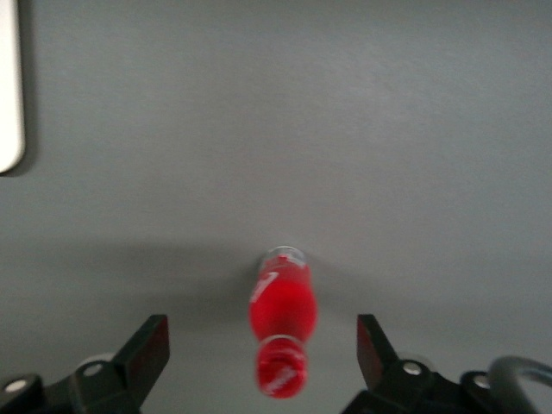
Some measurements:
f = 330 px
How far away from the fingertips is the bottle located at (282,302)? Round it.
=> Roughly 0.07 m
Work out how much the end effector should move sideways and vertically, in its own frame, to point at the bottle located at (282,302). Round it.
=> Right: 0.01 m, then down: 0.02 m
